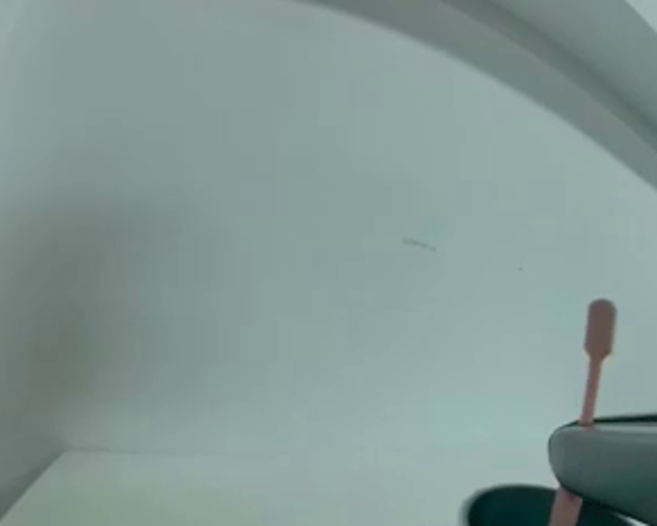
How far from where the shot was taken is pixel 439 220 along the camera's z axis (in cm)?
44.8

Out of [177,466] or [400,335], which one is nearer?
[177,466]

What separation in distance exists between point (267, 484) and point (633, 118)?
93.5 centimetres

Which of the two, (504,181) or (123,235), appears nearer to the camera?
(123,235)

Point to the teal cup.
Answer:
(522, 522)

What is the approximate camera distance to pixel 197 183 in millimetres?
394

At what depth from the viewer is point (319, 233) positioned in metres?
0.417

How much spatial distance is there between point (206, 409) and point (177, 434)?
4.8 centimetres

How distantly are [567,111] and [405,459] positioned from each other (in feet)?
2.097

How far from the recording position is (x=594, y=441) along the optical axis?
0.260 feet

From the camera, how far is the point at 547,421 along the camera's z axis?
475 millimetres

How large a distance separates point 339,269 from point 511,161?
312 millimetres

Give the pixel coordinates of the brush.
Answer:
(585, 398)

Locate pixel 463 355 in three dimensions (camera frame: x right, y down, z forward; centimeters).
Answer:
(19.2, 12.8, 44.7)

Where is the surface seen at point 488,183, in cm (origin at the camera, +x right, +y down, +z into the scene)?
(22.3, -12.4, 46.7)

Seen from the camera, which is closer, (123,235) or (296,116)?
(123,235)

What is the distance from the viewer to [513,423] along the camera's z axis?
1.509 ft

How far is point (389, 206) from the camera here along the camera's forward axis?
436 millimetres

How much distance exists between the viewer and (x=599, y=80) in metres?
0.533
